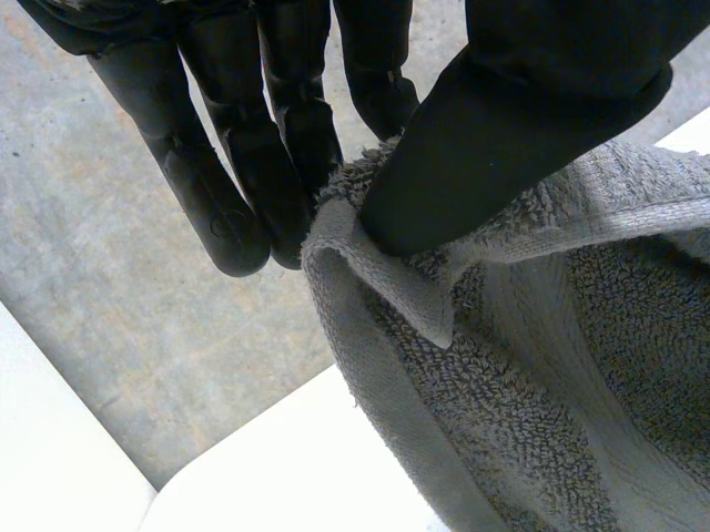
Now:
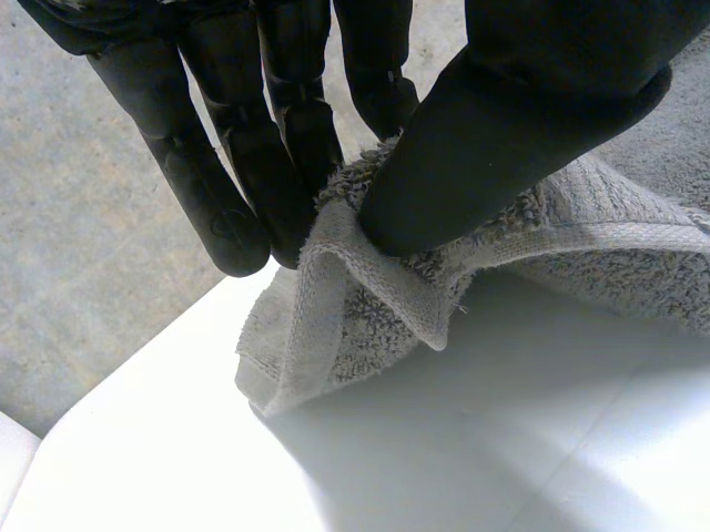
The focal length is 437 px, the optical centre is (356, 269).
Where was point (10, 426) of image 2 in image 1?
[136, 475]
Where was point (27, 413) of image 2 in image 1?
[150, 464]
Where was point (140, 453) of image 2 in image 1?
out of view
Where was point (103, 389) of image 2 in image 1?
[213, 456]
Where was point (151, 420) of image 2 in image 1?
[247, 515]
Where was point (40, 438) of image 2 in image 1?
[156, 490]
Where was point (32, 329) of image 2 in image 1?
[165, 390]
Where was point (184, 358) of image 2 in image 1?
[285, 449]
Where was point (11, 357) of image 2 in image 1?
[146, 412]
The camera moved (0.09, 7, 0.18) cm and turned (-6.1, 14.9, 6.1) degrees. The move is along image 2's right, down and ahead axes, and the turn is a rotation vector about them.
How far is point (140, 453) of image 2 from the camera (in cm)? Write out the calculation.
In image 1: out of view, so can't triangulate
Estimated depth: about 36.6 cm
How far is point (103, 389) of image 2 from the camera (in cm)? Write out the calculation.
In image 1: (213, 456)
Lens distortion: small
Without the rotation = (213, 456) rotated by (6.1, -14.9, -6.1) degrees = (103, 443)
Parallax in y = 443 - 389 = 54 px
Pixels from centre = 443 - 269 = 174 px
Depth = (focal length * move down - pixels from centre * move ahead) / parallax = (437 * 7 - 174 * 0.18) / 54 = (3059 - 31.32) / 54 = 3027.68 / 54 = 56.1 cm
